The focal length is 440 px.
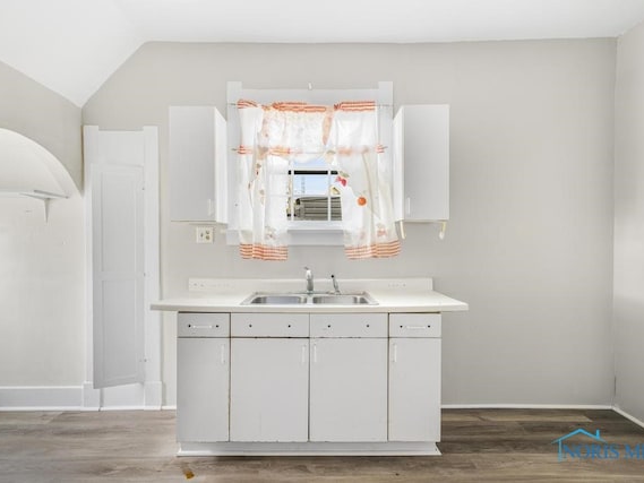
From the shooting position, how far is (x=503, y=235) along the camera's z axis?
307 cm

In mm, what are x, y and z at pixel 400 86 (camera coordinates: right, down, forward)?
(538, -1069, 3059)

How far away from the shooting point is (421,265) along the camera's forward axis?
3.08 metres

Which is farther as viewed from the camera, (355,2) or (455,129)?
(455,129)

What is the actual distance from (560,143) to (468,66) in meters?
0.83

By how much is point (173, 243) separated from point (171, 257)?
0.10 meters

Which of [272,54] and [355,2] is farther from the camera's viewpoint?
[272,54]

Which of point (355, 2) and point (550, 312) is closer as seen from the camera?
point (355, 2)

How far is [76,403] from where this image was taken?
9.93 ft

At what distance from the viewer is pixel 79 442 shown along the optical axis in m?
2.55

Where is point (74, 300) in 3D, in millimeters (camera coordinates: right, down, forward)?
(-1716, 407, 3040)

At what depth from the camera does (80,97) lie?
9.68ft

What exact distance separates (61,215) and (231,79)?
1496mm

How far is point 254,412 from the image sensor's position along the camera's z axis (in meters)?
2.36

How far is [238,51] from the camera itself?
3.04 m

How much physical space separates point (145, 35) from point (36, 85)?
778 mm

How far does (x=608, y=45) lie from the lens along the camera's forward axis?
10.00 ft

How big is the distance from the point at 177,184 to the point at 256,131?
0.59m

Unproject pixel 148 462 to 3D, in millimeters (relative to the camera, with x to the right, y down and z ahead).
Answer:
(-925, 1178, 2350)

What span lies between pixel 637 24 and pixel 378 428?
2989 mm

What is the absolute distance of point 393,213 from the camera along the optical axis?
2809 millimetres
